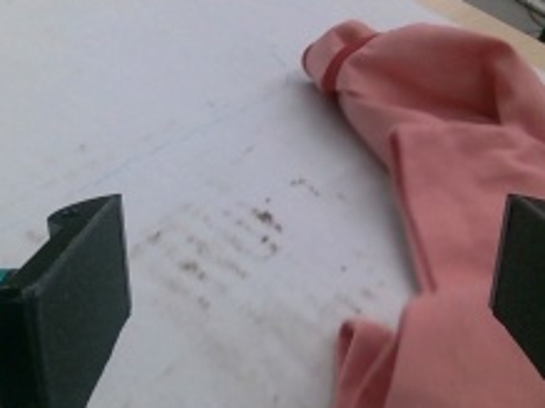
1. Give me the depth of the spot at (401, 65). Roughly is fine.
It's roughly 12 in from the lens.
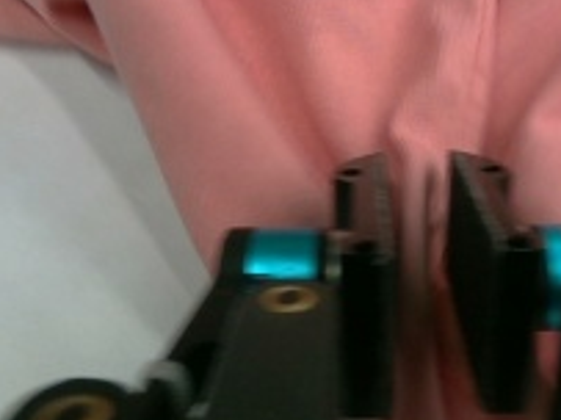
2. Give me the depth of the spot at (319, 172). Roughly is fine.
It's roughly 5 in from the lens.
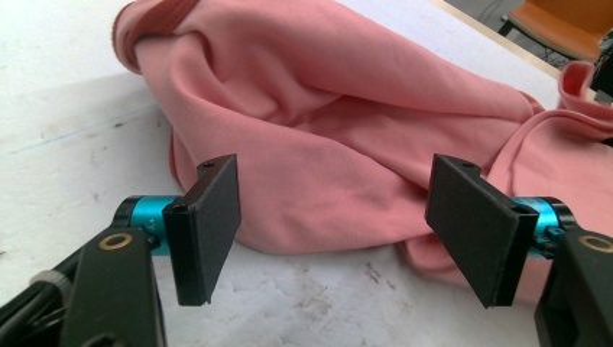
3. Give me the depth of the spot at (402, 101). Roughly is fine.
It's roughly 7 in from the lens.
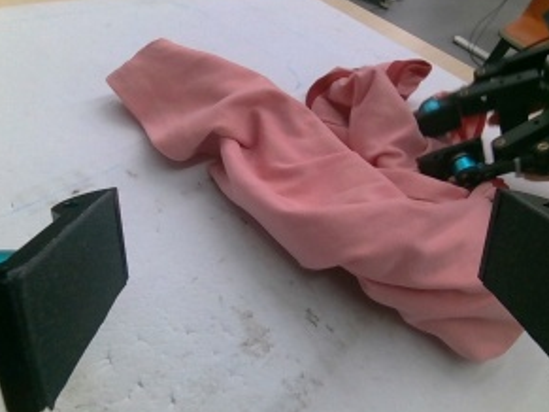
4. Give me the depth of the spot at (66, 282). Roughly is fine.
It's roughly 3 in from the lens.
